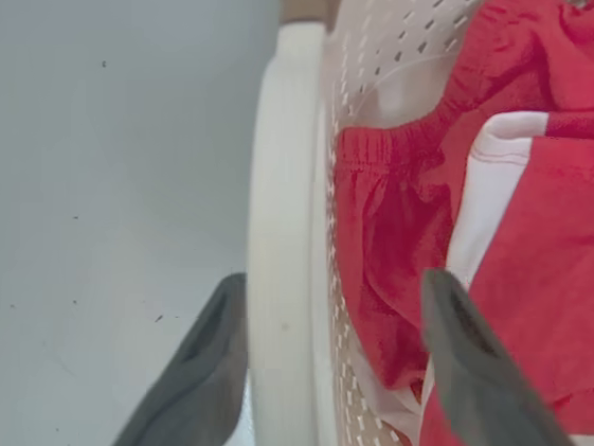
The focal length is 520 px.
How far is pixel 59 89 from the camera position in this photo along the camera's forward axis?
0.253 metres

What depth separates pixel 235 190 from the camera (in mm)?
251

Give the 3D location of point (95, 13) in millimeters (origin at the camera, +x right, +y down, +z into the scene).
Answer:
(-92, -96, 250)

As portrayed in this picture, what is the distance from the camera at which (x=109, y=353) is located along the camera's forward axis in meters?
0.255

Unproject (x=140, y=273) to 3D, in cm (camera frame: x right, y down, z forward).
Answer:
(-7.4, 2.4, 25.4)

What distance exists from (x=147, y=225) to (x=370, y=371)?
124 millimetres

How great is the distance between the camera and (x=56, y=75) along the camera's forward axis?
0.828 ft

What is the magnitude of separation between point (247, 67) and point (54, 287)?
13.8 centimetres

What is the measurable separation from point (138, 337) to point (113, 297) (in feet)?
0.074

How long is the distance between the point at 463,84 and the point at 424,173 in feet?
0.126

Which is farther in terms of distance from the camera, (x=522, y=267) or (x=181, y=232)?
(x=181, y=232)

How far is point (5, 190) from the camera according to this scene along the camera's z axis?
0.835 ft

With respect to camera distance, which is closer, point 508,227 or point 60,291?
point 508,227

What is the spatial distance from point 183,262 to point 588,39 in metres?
0.195

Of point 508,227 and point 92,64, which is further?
point 92,64

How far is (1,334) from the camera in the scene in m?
0.256

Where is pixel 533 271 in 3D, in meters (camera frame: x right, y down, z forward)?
(0.083, 0.017, 0.175)

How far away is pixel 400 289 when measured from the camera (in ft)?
0.691

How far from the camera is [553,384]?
0.583ft

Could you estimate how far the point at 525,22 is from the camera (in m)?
0.184

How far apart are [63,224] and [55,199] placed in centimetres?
1.2
